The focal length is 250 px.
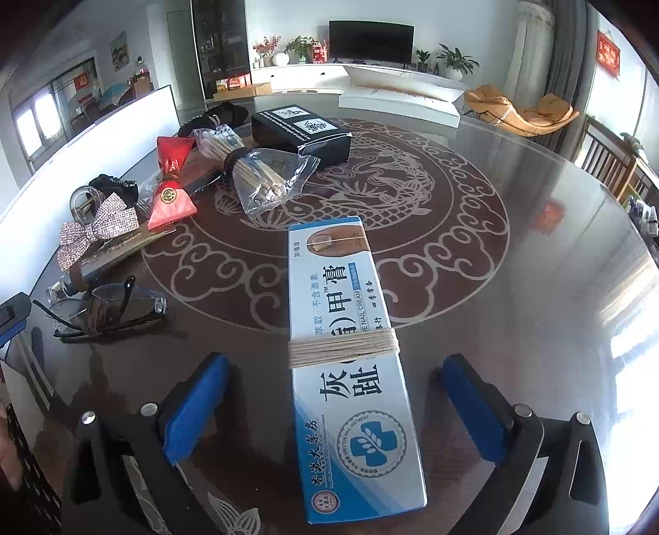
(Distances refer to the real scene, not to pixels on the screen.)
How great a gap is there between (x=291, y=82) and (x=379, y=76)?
2.635m

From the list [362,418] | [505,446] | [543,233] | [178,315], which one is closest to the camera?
[505,446]

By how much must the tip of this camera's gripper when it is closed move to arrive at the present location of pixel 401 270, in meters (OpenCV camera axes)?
(0.040, -0.044, 0.018)

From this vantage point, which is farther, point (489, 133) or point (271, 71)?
point (271, 71)

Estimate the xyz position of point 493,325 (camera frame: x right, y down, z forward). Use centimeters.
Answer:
(9.3, 2.5, 12.5)

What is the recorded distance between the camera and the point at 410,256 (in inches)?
6.07

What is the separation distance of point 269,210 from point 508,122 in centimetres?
194.1

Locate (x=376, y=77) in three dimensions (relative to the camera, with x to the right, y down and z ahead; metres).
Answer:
(0.078, -0.374, 0.344)

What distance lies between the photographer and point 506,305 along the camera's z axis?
0.434 ft

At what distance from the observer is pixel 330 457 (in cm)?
6.7

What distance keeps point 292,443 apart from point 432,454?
62mm

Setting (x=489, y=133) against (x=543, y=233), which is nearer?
(x=543, y=233)

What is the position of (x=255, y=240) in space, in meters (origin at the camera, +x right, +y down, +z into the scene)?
(-0.052, -0.028, 0.162)

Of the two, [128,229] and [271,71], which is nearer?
[128,229]

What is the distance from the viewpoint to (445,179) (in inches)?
8.41

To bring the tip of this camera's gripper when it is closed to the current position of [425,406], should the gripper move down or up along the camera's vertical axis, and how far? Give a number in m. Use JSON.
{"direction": "down", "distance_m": 0.020}

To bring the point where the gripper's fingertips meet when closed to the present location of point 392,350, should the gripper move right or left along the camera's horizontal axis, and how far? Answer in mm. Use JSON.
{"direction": "right", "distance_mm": 21}

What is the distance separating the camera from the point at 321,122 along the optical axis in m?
0.209

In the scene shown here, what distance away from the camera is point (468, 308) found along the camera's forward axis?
0.132 meters

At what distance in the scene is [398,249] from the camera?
158 millimetres

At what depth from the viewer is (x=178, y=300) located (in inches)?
5.29

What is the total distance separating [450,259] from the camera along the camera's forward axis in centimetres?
15.4

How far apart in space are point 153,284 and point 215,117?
0.273 metres

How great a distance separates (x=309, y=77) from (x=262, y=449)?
3027mm

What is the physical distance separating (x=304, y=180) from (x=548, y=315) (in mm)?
205

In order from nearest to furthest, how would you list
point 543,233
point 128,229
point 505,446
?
point 505,446 → point 128,229 → point 543,233

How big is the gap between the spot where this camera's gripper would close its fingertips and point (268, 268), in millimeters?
64
